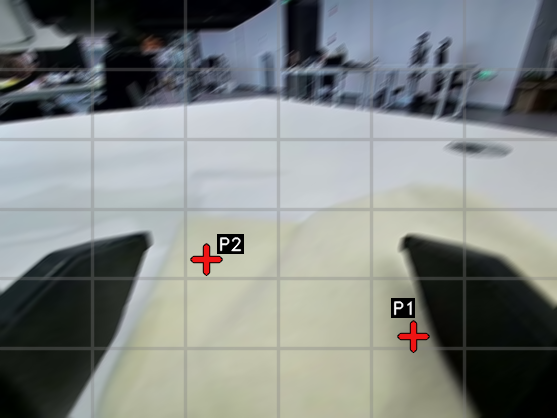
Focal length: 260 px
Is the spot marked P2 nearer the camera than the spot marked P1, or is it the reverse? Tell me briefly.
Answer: I'd say the spot marked P1.
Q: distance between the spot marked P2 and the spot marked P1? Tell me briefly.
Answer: About 9.1 centimeters.
